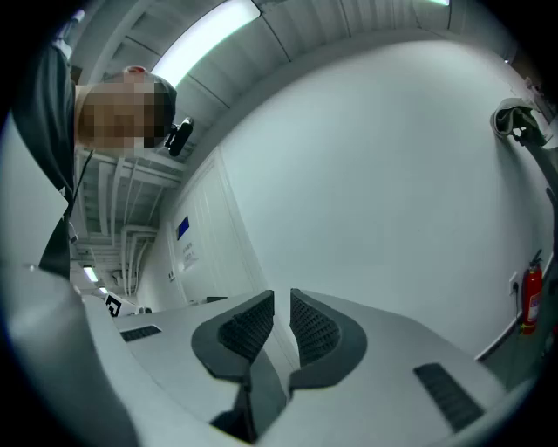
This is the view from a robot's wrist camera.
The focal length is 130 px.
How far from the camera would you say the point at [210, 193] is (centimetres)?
Around 96.8 cm.
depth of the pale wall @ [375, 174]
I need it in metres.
Depth: 0.475 m.
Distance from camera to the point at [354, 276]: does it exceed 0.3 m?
yes
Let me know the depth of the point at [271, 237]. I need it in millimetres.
The depth is 681 mm.
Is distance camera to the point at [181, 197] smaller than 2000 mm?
yes
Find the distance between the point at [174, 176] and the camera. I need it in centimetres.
Around 122.8 cm.
